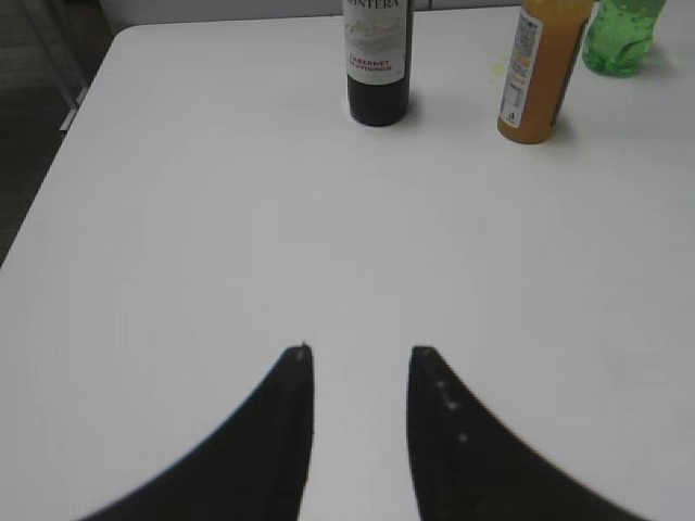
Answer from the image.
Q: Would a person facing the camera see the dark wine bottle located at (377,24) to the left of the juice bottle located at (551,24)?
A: no
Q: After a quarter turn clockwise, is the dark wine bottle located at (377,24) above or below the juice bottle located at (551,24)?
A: above
